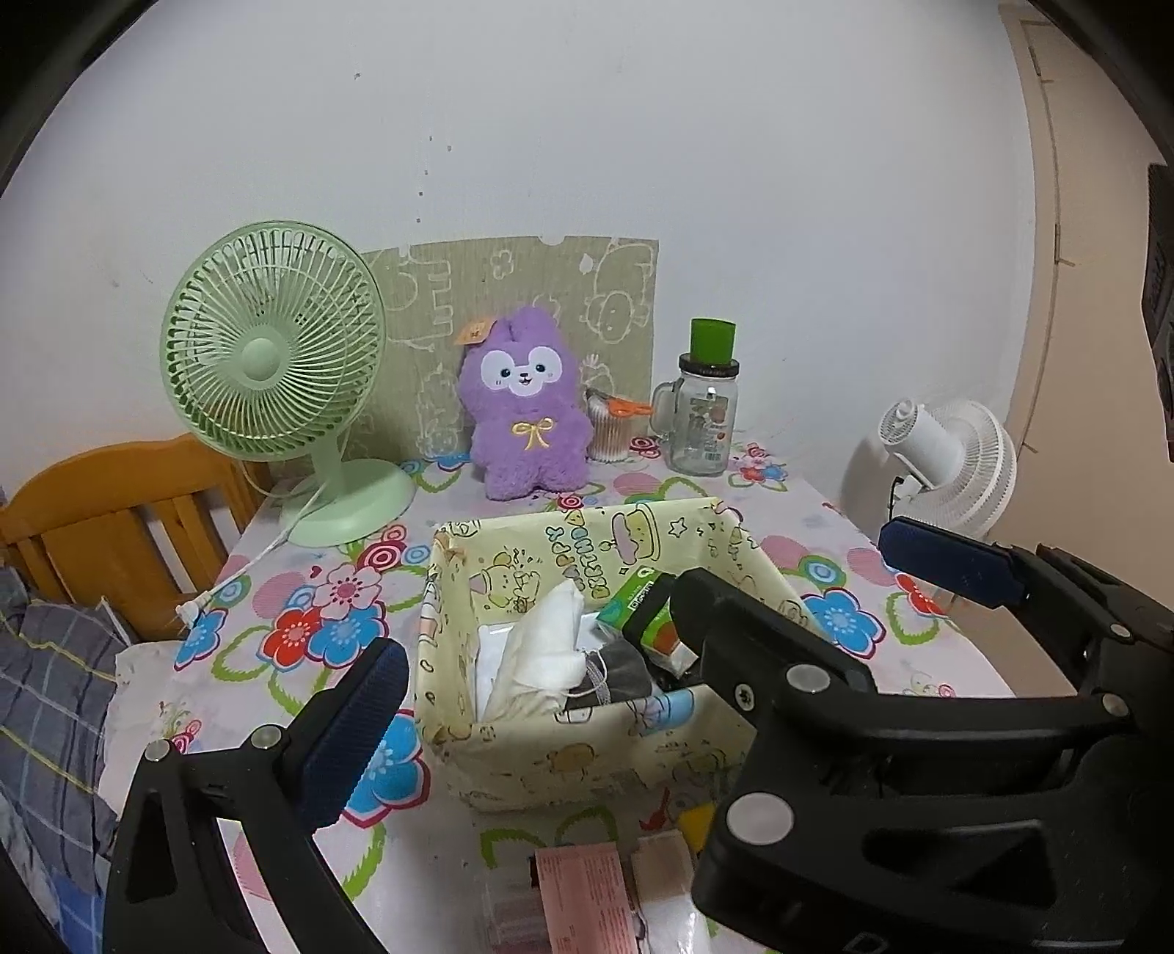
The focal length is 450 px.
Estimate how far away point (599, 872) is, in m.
0.161
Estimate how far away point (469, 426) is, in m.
0.577
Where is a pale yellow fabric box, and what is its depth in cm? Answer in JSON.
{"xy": [491, 568], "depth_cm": 28.9}
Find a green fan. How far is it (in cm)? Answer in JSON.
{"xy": [271, 346], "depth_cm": 26.2}
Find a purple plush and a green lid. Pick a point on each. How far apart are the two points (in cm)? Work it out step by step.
Purple plush: at (519, 379), depth ≈ 46.5 cm
Green lid: at (711, 336), depth ≈ 45.9 cm
Offset across the image ≈ 21.5 cm
Depth offset = 46.5 − 45.9 = 0.6 cm
Distance = √(offset across the image² + depth offset²) = √(21.5² + 0.6²) = 21.5 cm
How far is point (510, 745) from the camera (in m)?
0.154
